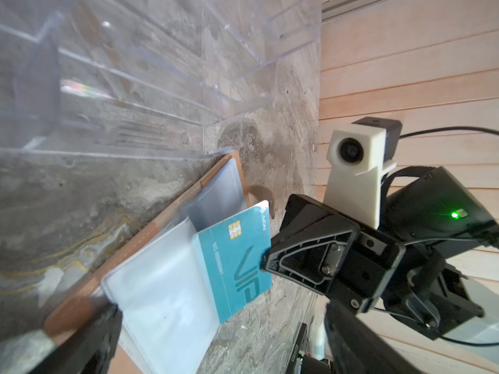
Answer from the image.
- fingertip-to-teal credit card lateral offset: right by 1.0 cm
- fingertip plane to the teal credit card: 5.0 cm
